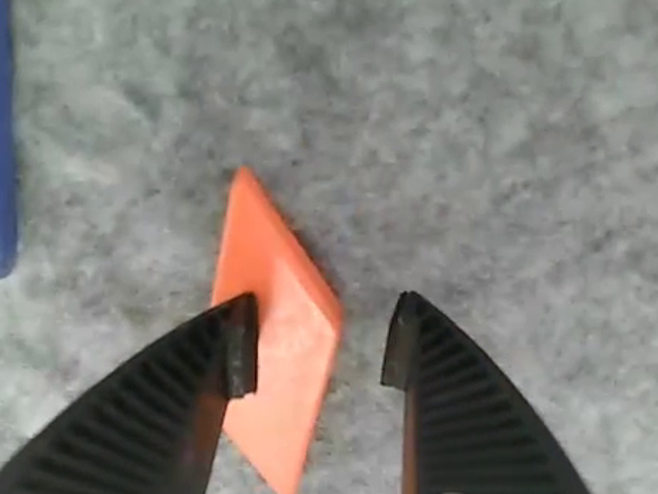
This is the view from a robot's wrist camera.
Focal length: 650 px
Prompt: Compute the depth of pixel (238, 285) in camera coordinates. Reply in plain English.
Response: Pixel (238, 285) lies at roughly 0.121 m from the camera.

Prompt: depth of pixel (332, 51)
Reply in plain English.
Response: The range from the camera to pixel (332, 51) is 0.103 m.

Prompt: distance from camera to pixel (576, 231)? Reply in plain English.
Response: The camera is separated from pixel (576, 231) by 0.120 m.

